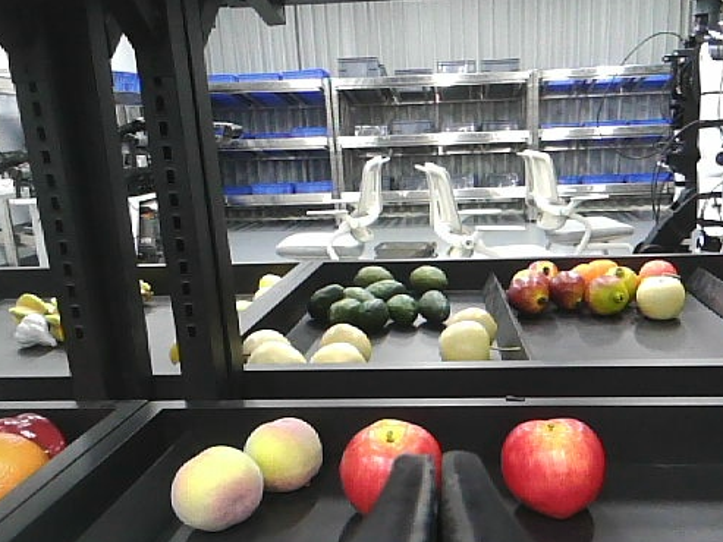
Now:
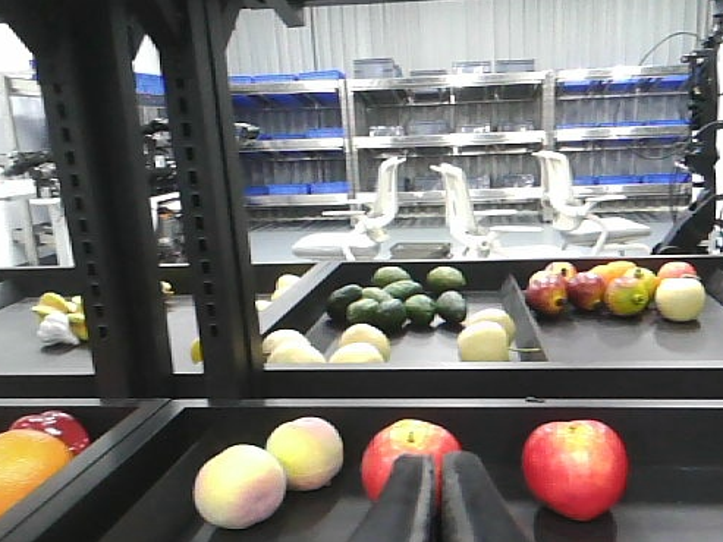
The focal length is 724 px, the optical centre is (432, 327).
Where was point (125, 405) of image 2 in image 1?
[102, 406]
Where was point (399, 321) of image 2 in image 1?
[381, 321]
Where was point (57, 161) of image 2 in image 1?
[33, 161]
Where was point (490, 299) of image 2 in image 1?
[472, 298]
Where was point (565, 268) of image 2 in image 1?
[547, 267]
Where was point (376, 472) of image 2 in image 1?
[354, 472]
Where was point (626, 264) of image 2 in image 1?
[608, 263]
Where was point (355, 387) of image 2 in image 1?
[335, 387]
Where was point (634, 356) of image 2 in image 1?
[614, 354]
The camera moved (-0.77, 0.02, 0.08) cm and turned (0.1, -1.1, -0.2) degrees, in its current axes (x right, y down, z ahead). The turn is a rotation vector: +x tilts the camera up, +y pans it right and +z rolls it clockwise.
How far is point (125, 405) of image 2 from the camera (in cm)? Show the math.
Same point in image 1: (102, 406)
Lens distortion: small
With the camera's turn undone = (102, 406) rotated by (-0.1, 1.1, 0.2) degrees = (118, 405)
Disparity in x = 118 - 125 = -7 px, too small to triangulate
Depth ≈ 83.7 cm
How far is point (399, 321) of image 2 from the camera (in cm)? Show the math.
Same point in image 1: (381, 321)
Lens distortion: small
With the camera's turn undone = (381, 321) rotated by (-0.1, 1.1, 0.2) degrees = (395, 322)
Disparity in x = 395 - 399 = -4 px, too small to triangulate
Depth ≈ 129.0 cm
